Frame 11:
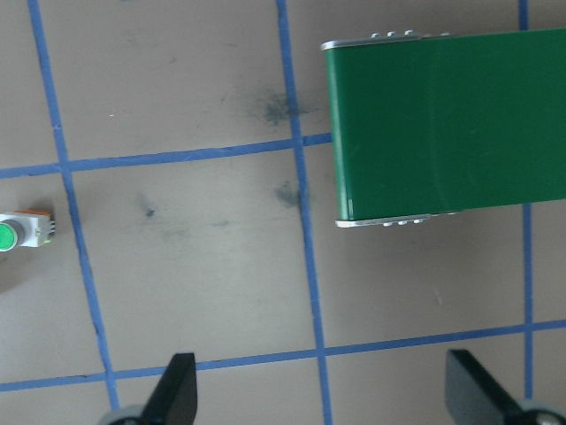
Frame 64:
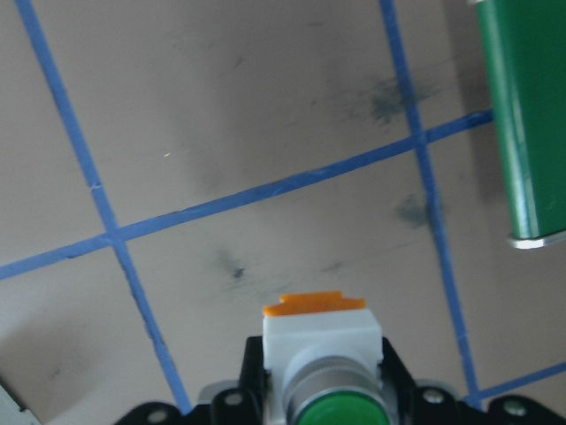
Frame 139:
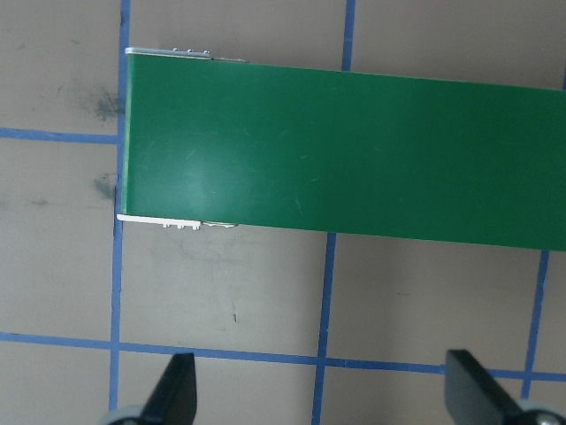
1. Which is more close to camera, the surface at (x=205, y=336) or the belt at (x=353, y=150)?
The belt at (x=353, y=150)
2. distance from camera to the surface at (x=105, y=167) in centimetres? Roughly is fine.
46 centimetres
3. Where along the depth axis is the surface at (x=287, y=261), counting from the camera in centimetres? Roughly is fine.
46 centimetres
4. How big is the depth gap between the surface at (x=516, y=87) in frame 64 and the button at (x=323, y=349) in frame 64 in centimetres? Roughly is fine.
12 centimetres
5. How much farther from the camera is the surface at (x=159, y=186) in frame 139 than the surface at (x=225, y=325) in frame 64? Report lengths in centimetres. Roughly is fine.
5 centimetres
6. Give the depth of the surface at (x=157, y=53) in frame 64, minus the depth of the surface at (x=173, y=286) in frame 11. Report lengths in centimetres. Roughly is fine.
-16 centimetres
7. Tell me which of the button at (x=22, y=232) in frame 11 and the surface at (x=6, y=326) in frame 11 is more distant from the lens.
The surface at (x=6, y=326) in frame 11
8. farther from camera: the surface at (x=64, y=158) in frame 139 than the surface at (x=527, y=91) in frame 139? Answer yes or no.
Yes
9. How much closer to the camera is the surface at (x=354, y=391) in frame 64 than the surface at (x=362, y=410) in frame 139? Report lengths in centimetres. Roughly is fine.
37 centimetres
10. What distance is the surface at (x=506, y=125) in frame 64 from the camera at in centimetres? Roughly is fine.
25 centimetres
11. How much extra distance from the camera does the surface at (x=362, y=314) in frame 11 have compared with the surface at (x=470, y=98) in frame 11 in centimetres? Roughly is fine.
10 centimetres
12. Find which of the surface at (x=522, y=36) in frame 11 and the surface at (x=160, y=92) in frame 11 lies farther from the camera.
The surface at (x=160, y=92) in frame 11
